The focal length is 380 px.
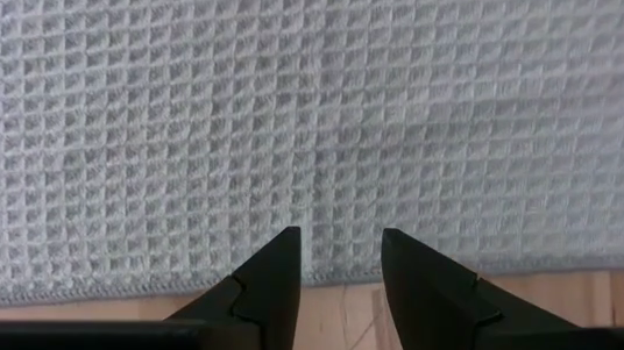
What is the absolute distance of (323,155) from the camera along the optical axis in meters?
0.123

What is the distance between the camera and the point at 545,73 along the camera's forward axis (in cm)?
12.0

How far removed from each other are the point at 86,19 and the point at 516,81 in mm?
138

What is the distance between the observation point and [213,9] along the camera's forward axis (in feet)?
0.390

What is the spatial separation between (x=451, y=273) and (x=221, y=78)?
89 millimetres

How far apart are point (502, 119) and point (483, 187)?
0.023m

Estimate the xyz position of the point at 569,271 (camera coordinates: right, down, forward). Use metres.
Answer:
(0.088, 0.033, 0.127)

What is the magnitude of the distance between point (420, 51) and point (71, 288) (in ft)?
0.466

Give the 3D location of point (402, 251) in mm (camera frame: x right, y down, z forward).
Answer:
(21, 18, 88)

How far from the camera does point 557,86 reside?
12.0 cm

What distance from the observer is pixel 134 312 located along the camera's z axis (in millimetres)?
128

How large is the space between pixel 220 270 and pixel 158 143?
1.84 inches

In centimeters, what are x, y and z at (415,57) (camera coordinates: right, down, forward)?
(3.2, -3.7, 12.0)

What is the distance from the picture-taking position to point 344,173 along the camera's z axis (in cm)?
12.3

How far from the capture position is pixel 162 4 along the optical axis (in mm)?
119

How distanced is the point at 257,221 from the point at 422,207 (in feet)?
0.179

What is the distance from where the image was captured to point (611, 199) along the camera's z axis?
123 millimetres

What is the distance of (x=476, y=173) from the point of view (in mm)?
123
